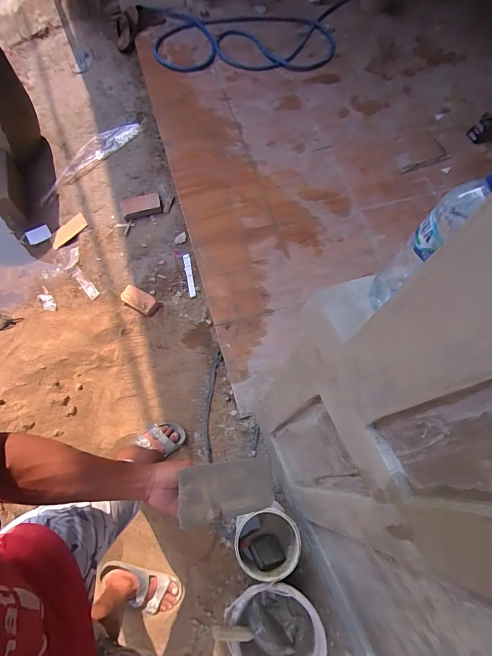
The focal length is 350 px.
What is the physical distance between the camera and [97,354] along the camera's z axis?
1228mm

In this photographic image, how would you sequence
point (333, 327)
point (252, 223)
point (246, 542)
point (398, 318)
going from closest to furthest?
point (398, 318) → point (333, 327) → point (246, 542) → point (252, 223)

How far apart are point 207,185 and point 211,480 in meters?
1.294

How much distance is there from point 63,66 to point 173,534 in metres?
2.112

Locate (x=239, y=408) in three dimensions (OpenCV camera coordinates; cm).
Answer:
(-2.7, 28.4, 120.9)

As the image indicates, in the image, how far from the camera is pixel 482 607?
0.399m

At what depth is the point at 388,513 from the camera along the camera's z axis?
0.501m

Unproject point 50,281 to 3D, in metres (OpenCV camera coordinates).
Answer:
(-0.849, -0.194, 1.456)

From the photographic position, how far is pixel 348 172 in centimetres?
158.1

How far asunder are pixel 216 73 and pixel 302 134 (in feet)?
1.665

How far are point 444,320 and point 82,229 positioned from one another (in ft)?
5.147

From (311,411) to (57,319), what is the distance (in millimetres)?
1116

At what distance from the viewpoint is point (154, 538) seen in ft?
3.530

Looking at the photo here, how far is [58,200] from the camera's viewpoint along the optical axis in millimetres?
1585

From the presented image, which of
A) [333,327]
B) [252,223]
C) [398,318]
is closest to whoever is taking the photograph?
[398,318]

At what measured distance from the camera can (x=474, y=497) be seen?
35.3 cm

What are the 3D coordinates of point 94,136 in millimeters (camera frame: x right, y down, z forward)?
(-701, -873, 1575)

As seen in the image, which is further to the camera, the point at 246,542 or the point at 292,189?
the point at 292,189

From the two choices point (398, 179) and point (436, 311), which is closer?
point (436, 311)

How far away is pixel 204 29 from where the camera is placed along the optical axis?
1.731 meters

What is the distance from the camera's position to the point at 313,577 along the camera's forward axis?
41.67 inches

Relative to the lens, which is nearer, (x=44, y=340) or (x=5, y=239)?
(x=44, y=340)

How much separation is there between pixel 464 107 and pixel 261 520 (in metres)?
1.904
